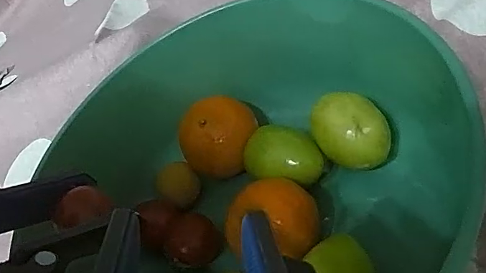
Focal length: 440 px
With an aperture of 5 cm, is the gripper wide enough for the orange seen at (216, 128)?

Yes

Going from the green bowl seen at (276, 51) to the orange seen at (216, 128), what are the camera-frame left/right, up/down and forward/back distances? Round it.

Left by 3 cm / down by 4 cm / forward by 0 cm

